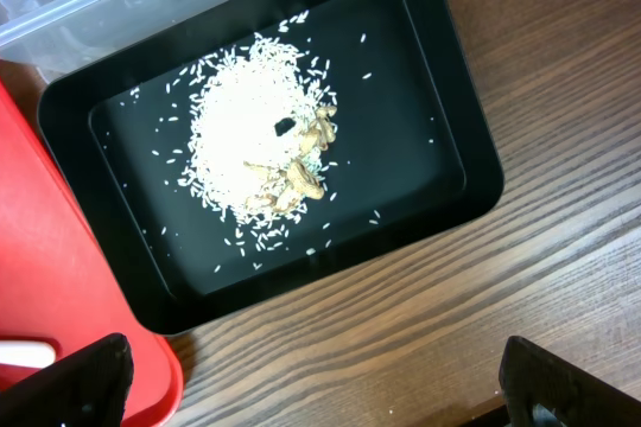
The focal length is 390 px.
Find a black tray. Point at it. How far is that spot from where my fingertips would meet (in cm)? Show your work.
Where the fingertips would meet: at (314, 353), depth ≈ 9.5 cm
Black tray: at (416, 178), depth ≈ 28.8 cm
Forward = object depth − fingertip depth = 28.8 − 9.5 = 19.3 cm
Right of the fingertips ≈ 7.5 cm
Down from the fingertips ≈ -6.0 cm
Distance = √(forward² + right² + down²) = √(19.3² + 7.5² + (-6.0)²) = 21.6 cm
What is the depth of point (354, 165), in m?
0.286
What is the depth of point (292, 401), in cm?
32.0
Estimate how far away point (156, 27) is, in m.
0.253
